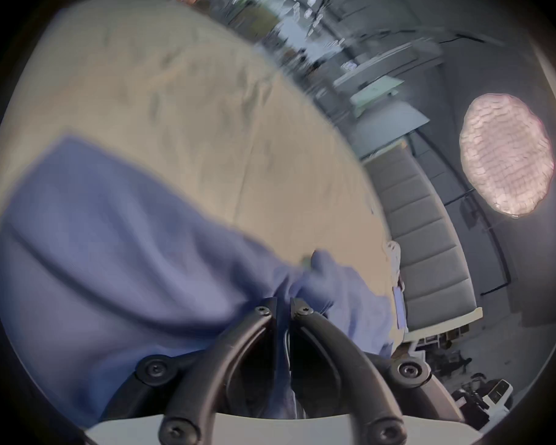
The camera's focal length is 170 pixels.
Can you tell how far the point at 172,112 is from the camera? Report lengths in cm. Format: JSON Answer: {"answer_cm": 12.4}
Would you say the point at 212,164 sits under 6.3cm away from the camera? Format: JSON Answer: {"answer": false}
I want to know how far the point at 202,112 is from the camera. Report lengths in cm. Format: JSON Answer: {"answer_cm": 15.4}
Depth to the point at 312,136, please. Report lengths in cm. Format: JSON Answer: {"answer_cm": 42.9}
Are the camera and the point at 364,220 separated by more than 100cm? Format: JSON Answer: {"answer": false}
